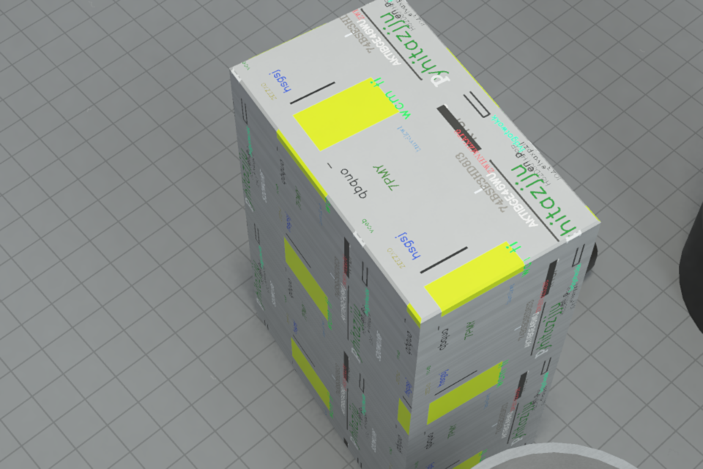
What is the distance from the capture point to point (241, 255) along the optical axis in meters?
0.521

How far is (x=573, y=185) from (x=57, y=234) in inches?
8.56

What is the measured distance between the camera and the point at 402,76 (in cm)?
37.8

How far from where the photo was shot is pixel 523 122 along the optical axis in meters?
0.559

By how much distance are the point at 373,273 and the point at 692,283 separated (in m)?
0.196

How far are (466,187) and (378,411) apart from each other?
0.093 metres

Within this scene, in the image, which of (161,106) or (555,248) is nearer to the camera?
(555,248)

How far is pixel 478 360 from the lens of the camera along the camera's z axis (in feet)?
1.242

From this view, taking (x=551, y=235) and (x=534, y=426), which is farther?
(x=534, y=426)

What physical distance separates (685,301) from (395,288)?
0.209 metres

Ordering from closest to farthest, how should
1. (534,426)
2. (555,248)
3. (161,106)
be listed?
(555,248) < (534,426) < (161,106)

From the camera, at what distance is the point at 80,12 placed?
0.593 metres

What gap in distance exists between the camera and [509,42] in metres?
0.585

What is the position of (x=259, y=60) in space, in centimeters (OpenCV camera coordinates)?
(-2.8, -5.2, 38.1)

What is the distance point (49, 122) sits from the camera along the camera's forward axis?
1.830ft

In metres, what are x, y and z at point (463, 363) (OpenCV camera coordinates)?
(0.033, 0.038, 0.373)

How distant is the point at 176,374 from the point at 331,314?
0.108 metres

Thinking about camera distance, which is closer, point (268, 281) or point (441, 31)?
point (268, 281)

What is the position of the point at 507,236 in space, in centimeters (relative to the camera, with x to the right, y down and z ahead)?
(4.3, 0.1, 34.8)

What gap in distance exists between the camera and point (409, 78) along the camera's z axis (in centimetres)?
37.8

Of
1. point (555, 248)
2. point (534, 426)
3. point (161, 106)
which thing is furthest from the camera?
point (161, 106)

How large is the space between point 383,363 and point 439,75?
87 mm

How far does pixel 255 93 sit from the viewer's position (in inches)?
14.74
